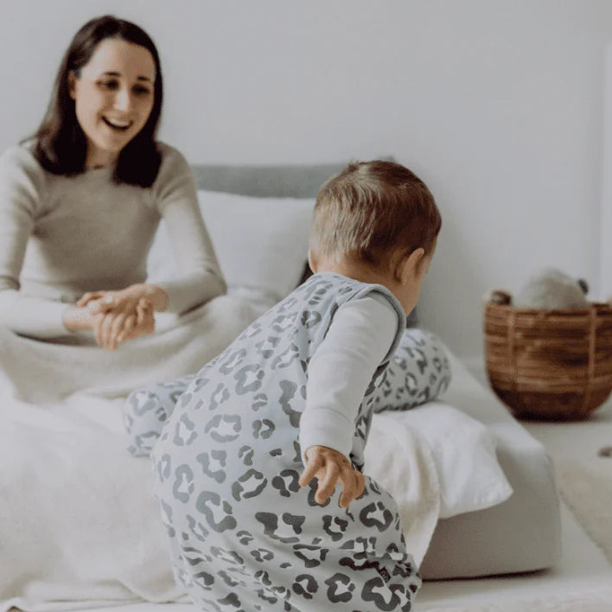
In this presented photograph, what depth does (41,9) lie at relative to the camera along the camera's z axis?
2924 millimetres

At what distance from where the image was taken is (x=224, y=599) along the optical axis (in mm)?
1235

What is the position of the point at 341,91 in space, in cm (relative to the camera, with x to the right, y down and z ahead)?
(10, -61, 303)

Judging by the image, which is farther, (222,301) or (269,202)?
(269,202)

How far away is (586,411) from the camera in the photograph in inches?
111

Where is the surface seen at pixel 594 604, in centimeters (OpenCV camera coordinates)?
(37, 39, 138)

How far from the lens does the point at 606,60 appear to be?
3084 mm

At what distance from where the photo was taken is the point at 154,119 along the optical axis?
207cm

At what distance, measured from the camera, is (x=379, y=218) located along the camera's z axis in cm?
119

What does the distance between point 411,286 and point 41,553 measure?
71cm

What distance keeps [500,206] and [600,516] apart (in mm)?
1304

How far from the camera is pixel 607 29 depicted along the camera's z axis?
10.1ft

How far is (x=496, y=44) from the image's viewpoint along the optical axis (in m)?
3.06

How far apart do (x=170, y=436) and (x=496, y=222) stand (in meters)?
2.10

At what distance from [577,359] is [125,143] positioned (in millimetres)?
1338

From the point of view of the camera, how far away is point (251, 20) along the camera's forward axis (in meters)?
2.98

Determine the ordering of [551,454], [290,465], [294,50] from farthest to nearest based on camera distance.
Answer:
[294,50]
[551,454]
[290,465]

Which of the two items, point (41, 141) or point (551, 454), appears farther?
point (551, 454)

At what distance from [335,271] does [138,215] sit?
0.93 m

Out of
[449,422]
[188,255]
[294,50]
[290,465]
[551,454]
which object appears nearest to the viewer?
[290,465]

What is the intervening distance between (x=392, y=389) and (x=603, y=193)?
5.03 ft

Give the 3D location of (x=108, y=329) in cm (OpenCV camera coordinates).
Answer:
(-32, 4, 171)

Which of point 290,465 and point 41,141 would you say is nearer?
point 290,465
